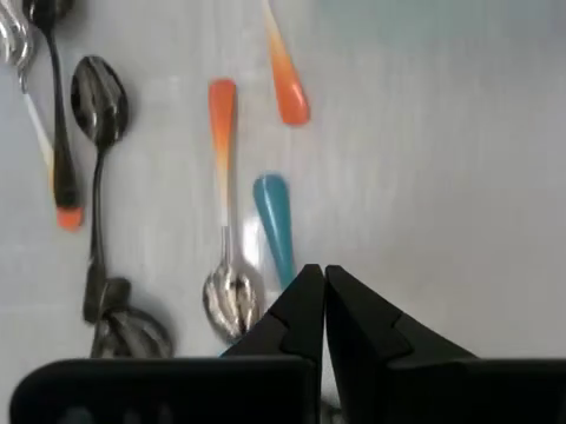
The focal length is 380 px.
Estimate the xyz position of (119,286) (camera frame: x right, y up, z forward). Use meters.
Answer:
(-0.101, -0.046, 0.236)

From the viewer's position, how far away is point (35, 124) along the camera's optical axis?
0.253 meters

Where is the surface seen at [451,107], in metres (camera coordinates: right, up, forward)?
(0.096, 0.059, 0.216)

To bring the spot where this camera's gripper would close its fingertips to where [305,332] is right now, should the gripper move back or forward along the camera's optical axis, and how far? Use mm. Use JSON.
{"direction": "back", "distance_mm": 43}

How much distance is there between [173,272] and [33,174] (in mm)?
118

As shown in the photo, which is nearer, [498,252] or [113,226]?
[498,252]

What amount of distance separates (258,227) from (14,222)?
0.548 feet

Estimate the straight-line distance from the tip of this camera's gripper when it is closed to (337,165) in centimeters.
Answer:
12.6

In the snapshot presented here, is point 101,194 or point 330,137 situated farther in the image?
point 101,194

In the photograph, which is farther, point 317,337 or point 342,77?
point 342,77

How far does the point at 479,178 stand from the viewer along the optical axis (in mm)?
213

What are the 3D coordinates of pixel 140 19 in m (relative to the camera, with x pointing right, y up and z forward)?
(-0.091, 0.124, 0.246)

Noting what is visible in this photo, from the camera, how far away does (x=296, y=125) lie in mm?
229

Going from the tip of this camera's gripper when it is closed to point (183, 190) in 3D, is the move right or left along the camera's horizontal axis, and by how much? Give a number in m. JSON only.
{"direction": "left", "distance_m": 0.073}

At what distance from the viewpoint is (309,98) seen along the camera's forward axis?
0.748ft

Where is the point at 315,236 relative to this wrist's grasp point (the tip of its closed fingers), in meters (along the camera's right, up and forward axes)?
(0.008, 0.006, 0.116)

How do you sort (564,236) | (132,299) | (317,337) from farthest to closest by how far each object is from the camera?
1. (132,299)
2. (564,236)
3. (317,337)

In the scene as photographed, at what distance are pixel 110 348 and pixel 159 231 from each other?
74mm

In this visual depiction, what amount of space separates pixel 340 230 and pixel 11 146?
8.88 inches

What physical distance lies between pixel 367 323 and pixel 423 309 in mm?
162

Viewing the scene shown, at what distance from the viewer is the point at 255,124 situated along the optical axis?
0.762 feet

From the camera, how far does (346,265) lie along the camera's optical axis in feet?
0.728

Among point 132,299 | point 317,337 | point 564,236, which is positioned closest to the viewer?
point 317,337

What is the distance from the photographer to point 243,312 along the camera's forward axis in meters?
0.229

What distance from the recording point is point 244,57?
0.235m

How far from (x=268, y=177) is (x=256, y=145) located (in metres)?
0.021

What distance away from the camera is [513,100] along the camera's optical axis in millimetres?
211
